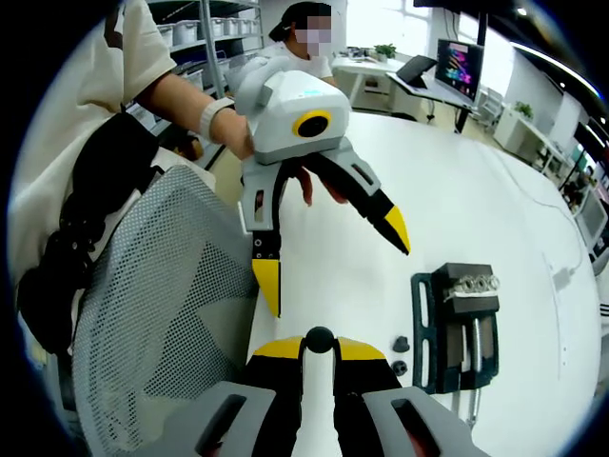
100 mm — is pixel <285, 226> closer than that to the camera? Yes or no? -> No.
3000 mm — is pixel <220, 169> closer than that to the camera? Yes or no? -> Yes.
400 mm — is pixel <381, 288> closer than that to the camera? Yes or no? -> Yes.
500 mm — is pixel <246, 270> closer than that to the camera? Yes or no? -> Yes.
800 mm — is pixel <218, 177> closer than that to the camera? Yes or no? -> No.
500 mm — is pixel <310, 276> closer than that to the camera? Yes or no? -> Yes.
